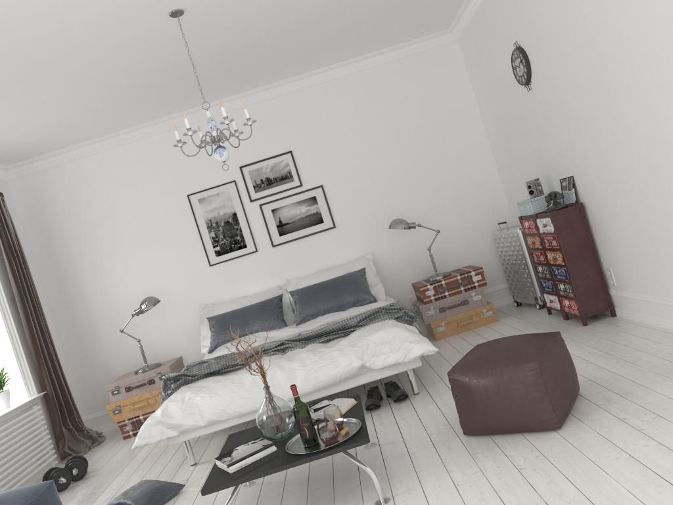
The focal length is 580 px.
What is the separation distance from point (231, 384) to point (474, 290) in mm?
2661

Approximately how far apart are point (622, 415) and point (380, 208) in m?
3.85

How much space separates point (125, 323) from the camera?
249 inches

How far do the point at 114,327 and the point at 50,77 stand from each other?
2896mm

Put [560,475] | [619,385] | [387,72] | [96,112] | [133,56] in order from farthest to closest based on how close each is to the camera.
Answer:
[387,72], [96,112], [133,56], [619,385], [560,475]

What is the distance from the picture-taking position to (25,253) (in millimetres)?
6195

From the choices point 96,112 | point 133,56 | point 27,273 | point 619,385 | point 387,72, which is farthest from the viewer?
point 387,72

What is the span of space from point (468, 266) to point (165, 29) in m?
3.66

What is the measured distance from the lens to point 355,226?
6345 mm

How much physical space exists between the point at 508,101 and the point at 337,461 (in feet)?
12.2

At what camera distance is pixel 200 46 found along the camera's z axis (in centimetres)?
465

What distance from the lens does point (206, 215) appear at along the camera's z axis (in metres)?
6.31

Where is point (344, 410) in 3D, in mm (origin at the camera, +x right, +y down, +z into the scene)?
(41, 867, 3196)

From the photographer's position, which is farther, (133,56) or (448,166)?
(448,166)

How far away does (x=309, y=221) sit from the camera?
6333 mm

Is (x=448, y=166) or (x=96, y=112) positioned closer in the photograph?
(x=96, y=112)

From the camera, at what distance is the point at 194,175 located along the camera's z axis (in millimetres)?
6309

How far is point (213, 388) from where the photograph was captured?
13.5 feet

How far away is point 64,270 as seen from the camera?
20.7ft

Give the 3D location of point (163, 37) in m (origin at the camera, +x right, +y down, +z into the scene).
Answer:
(-1.27, -1.58, 4.28)

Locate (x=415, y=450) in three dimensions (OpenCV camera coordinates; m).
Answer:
(0.43, 1.08, 3.20)

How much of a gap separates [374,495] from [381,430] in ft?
2.86
